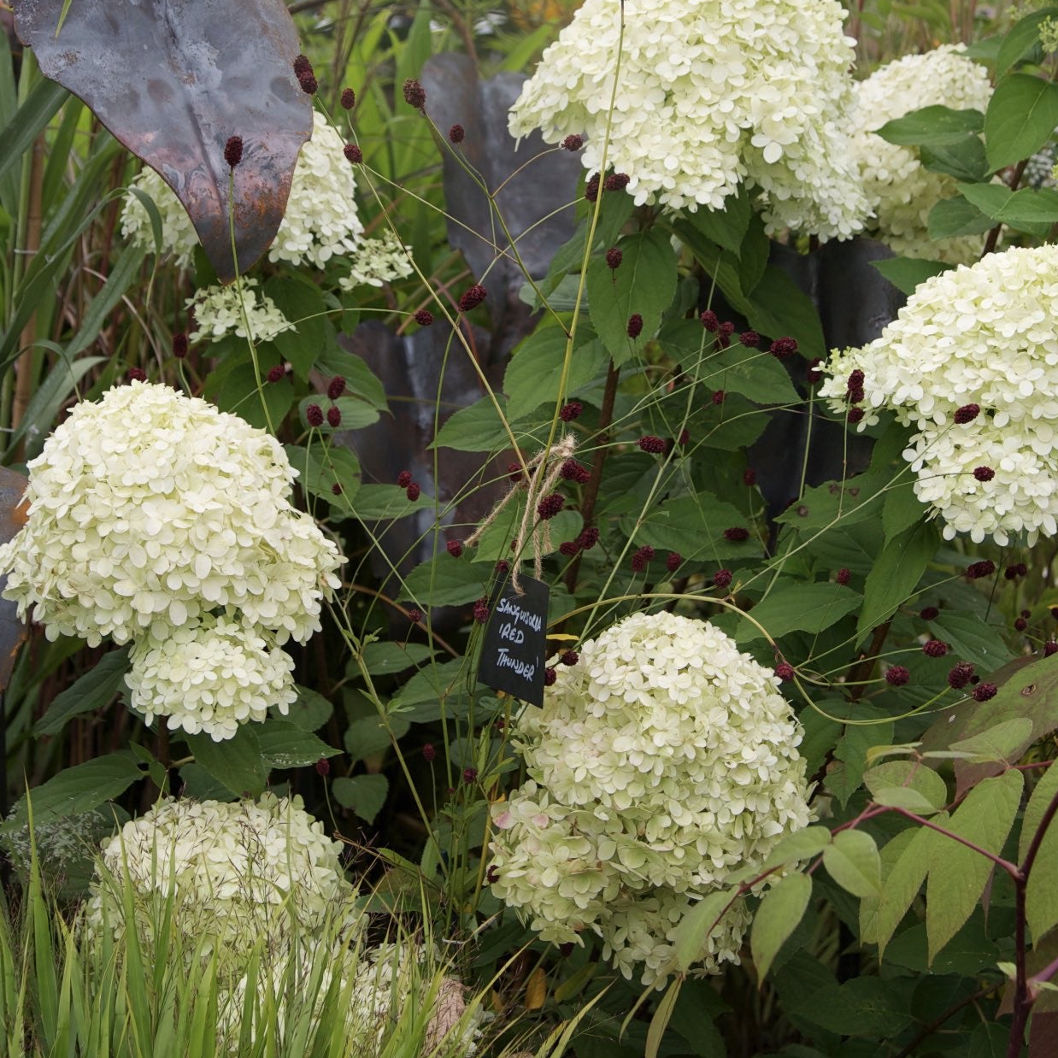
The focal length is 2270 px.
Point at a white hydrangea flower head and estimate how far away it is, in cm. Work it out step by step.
Location: (647, 790)
Edges: (573, 938), (720, 633)
Span in the image = √((720 − 573)² + (938 − 633)²) = 339 px
True span ≈ 18.6 cm
Depth = focal length × true span ÷ span in the image = 2270 × 18.6 ÷ 339 = 124.5 cm
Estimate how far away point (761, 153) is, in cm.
136.7
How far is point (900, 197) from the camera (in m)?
1.590
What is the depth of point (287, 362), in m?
1.473
